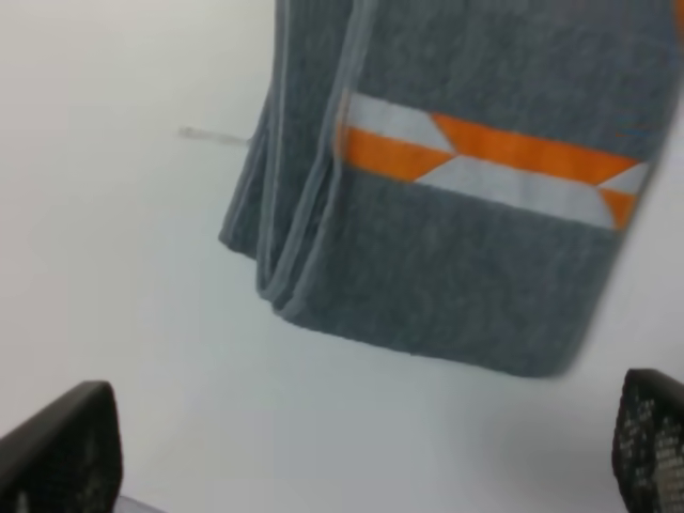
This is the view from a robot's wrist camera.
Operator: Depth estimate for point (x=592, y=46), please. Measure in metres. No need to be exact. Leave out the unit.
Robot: 0.29
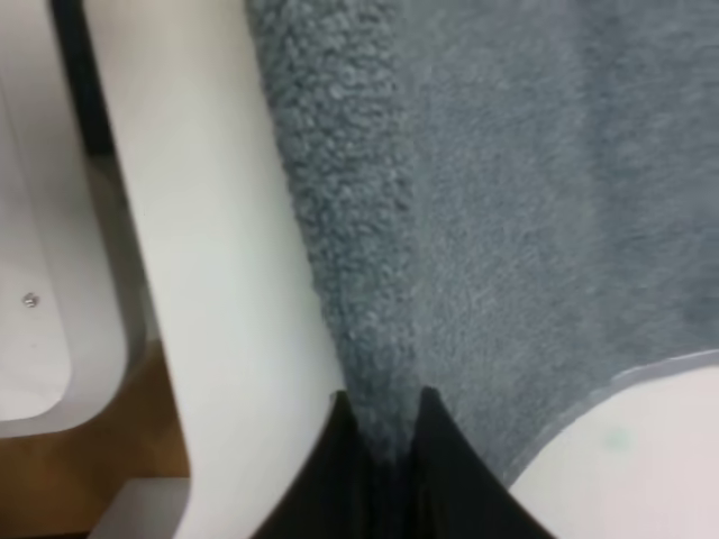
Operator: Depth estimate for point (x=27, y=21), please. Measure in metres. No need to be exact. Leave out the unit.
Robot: 0.21
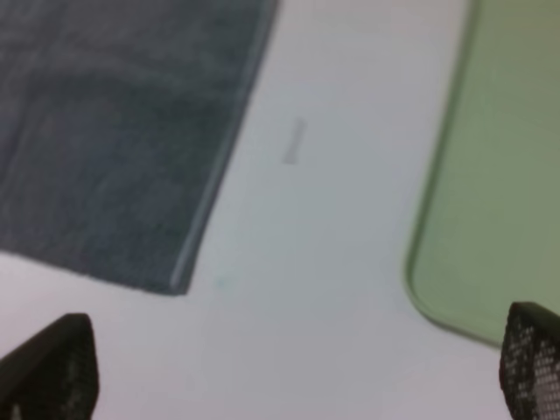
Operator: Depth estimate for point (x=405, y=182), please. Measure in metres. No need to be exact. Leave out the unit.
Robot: 0.41
